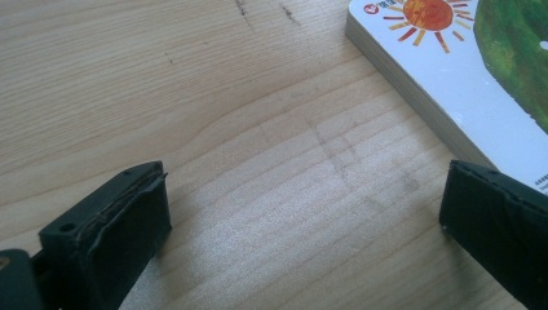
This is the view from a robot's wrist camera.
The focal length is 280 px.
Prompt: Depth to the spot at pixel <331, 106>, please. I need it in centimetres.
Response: 11.8 cm

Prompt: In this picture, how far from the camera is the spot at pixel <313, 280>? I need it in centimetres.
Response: 8.9 cm

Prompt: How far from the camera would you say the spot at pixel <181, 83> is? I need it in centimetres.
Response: 12.4 cm

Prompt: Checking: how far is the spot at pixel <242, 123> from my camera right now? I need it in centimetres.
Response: 11.5 cm

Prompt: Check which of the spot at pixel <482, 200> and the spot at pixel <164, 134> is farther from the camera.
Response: The spot at pixel <164, 134>

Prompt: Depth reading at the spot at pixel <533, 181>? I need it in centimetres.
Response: 9.1 cm

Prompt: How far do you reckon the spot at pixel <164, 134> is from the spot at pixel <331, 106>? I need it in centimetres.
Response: 6.9 cm

